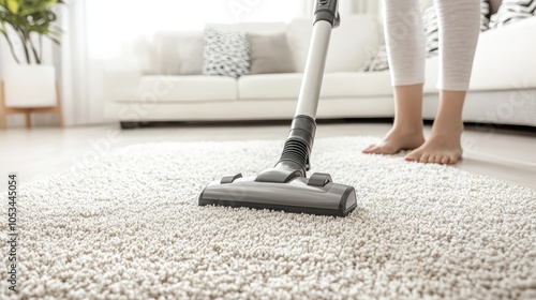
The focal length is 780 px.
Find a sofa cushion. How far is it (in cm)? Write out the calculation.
Position in the image: (327, 88)
Endpoints: (238, 87), (389, 84)
Span in pixels = sqrt((389 - 238)^2 + (87 - 84)^2) = 151 px
Real span: about 68.6 cm
Distance from the camera = focal length * real span / span in pixels = 780 * 68.6 / 151 = 354.4 cm
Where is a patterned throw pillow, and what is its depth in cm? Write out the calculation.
Position in the image: (225, 54)
Endpoints: (205, 29), (244, 74)
Span in pixels = sqrt((244 - 205)^2 + (74 - 29)^2) = 60 px
Real span: about 29.3 cm
Distance from the camera = focal length * real span / span in pixels = 780 * 29.3 / 60 = 380.9 cm
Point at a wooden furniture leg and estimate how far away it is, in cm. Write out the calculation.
Position in the image: (59, 105)
Endpoints: (56, 81), (61, 126)
Span in pixels = sqrt((61 - 56)^2 + (126 - 81)^2) = 45 px
Real span: about 22.9 cm
Distance from the camera = focal length * real span / span in pixels = 780 * 22.9 / 45 = 396.9 cm
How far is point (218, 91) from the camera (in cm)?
352.3
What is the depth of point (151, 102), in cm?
354.1
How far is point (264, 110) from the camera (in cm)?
356.4
